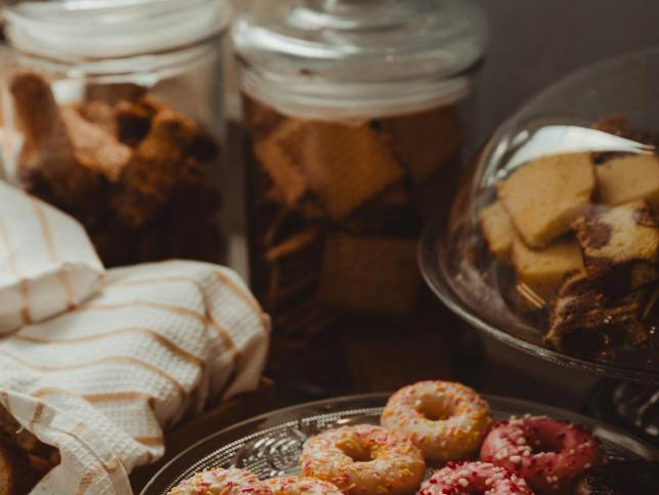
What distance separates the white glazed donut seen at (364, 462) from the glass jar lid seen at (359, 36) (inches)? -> It comes to 12.1 inches.
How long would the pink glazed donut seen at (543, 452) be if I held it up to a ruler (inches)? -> It's about 2.6 inches long.
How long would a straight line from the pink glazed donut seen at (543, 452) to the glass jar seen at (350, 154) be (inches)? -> 9.9 inches or so.
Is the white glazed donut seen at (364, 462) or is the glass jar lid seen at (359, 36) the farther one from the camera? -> The glass jar lid, I'd say.
